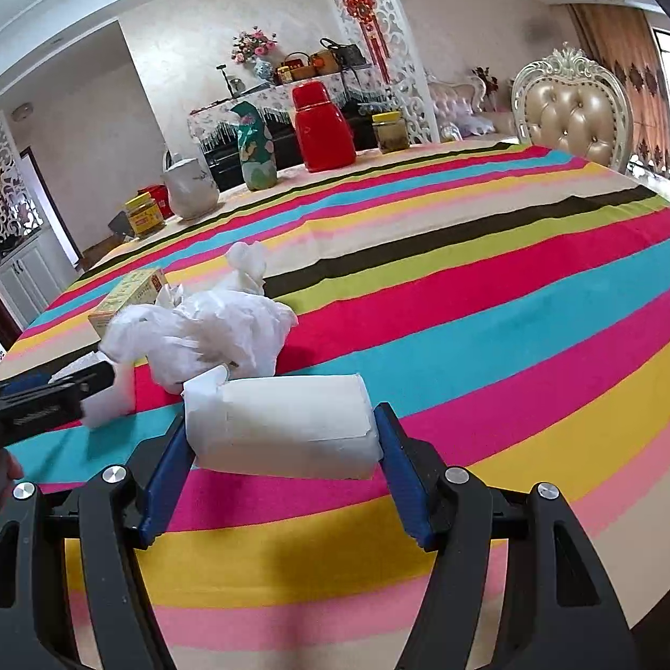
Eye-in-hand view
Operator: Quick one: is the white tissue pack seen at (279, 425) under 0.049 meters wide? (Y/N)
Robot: Y.
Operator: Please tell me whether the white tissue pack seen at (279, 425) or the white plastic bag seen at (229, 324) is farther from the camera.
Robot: The white plastic bag.
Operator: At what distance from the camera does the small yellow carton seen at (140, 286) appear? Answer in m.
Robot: 0.337 meters.
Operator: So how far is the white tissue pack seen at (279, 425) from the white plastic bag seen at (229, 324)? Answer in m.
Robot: 0.103 meters.
